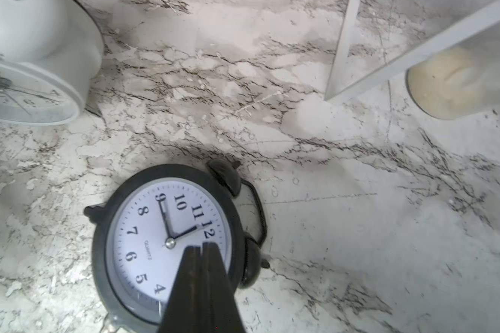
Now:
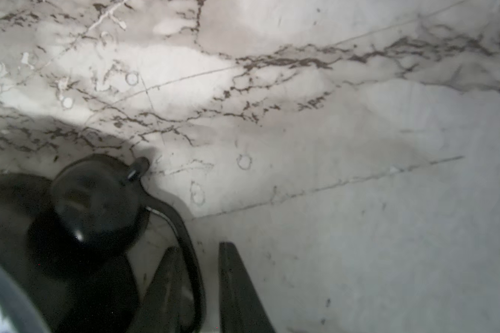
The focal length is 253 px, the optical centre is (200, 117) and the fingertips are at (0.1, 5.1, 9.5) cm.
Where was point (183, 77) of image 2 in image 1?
[273, 140]
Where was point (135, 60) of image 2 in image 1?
[253, 129]
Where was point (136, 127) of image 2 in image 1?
[250, 157]
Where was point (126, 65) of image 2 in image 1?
[249, 130]
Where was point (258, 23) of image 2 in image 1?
[304, 126]
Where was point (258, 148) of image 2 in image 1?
[301, 176]
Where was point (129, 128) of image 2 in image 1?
[247, 157]
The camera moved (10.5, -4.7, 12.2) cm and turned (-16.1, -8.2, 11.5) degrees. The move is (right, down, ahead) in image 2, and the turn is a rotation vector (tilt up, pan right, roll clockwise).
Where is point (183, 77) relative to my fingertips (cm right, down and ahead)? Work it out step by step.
In image 1: (273, 140)
Lens distortion: small
With the camera's turn undone = (273, 140) rotated by (16.1, 8.2, -11.5) degrees = (312, 48)
Disparity in x = 312 - 183 = 129 px
Pixels from centre = 312 - 200 = 112 px
Depth = (focal length · move right - pixels from centre · move ahead) / disparity = (253 · 10.5 - 112 · 12.2) / 129 = (2656.5 - 1366.4) / 129 = 1290.1 / 129 = 10.0 cm
Right of the camera = (x - centre x) · depth / focal length = (183 - 200) · 10.0 / 253 = -0.7 cm
Down from the camera = (y - centre y) · depth / focal length = (77 - 117) · 10.0 / 253 = -1.6 cm
From the fingertips = (right, down, depth) - fingertips = (-0.7, -1.6, 10.0) - (0.1, 5.1, 9.5) = (-0.8, -6.7, 0.5) cm
Between the fingers? no
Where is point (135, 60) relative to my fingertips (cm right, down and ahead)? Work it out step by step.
In image 1: (253, 129)
Lens distortion: small
With the camera's turn undone = (253, 129) rotated by (16.1, 8.2, -11.5) degrees = (289, 40)
Disparity in x = 289 - 135 = 154 px
Pixels from centre = 289 - 200 = 89 px
Depth = (focal length · move right - pixels from centre · move ahead) / disparity = (253 · 10.5 - 89 · 12.2) / 154 = (2656.5 - 1085.8) / 154 = 1570.7 / 154 = 10.2 cm
Right of the camera = (x - centre x) · depth / focal length = (135 - 200) · 10.2 / 253 = -2.6 cm
Down from the camera = (y - centre y) · depth / focal length = (60 - 117) · 10.2 / 253 = -2.3 cm
From the fingertips = (right, down, depth) - fingertips = (-2.6, -2.3, 10.2) - (0.1, 5.1, 9.5) = (-2.7, -7.4, 0.7) cm
Between the fingers? no
